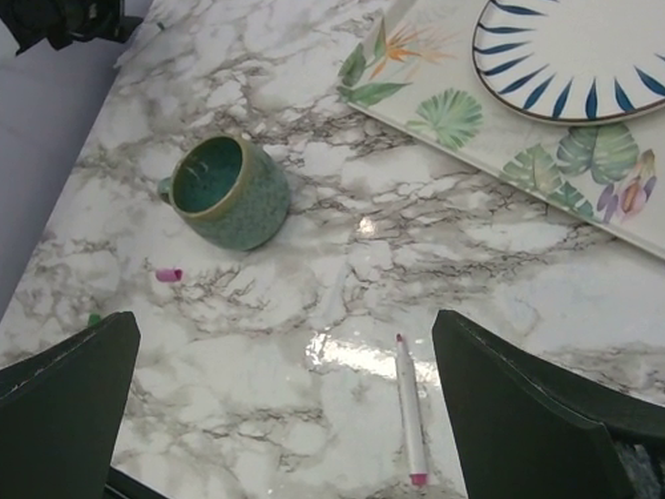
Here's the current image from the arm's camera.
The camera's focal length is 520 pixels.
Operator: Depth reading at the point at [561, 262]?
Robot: The camera is 39.2 cm from the point at [561, 262].
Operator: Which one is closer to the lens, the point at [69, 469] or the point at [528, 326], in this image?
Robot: The point at [69, 469] sits closer.
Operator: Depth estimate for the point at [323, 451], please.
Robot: 41.6 cm.
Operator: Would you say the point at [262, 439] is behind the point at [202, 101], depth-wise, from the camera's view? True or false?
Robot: False
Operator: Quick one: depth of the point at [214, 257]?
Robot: Estimated at 55.7 cm.
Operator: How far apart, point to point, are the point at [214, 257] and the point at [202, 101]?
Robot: It comes to 24.3 cm.
